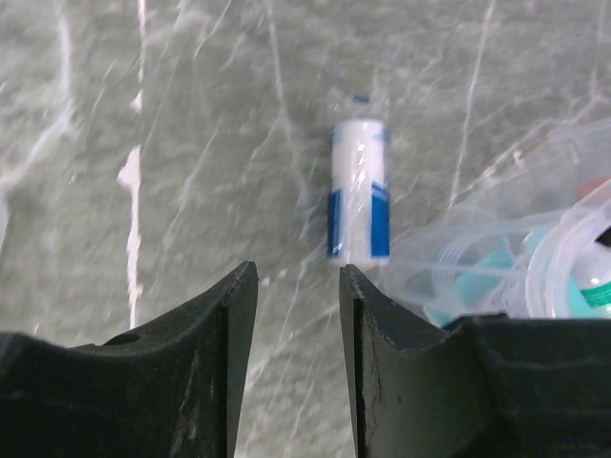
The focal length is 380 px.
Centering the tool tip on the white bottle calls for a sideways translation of 0.186 metres right.
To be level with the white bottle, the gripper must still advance 0.051 metres.
